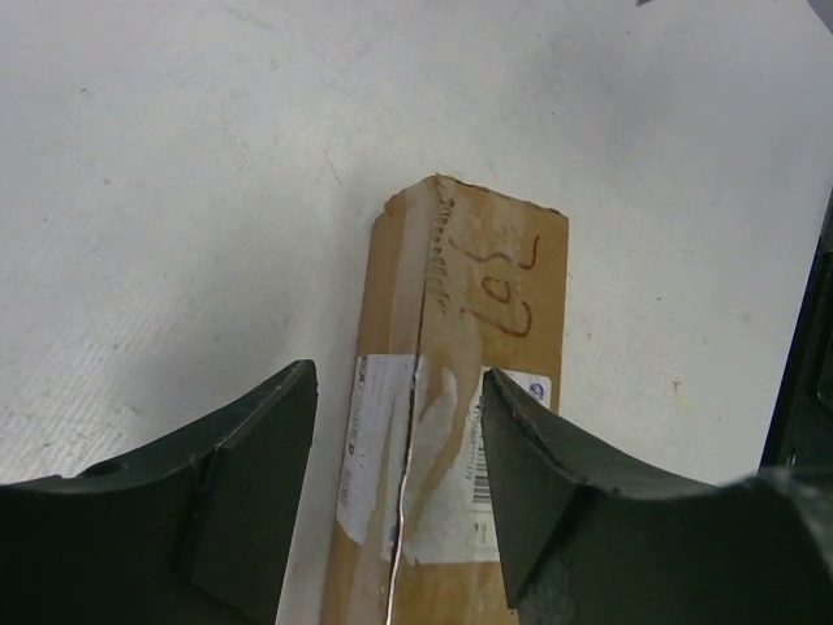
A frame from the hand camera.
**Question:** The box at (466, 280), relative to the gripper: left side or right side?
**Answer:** For the box at (466, 280), it's right.

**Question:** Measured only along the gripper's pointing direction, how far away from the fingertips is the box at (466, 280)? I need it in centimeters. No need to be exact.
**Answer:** About 6 cm, forward only.

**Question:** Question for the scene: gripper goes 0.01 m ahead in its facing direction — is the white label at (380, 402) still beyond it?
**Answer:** Yes.

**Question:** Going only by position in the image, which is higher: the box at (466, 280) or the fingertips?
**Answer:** The box at (466, 280) is higher in the image.

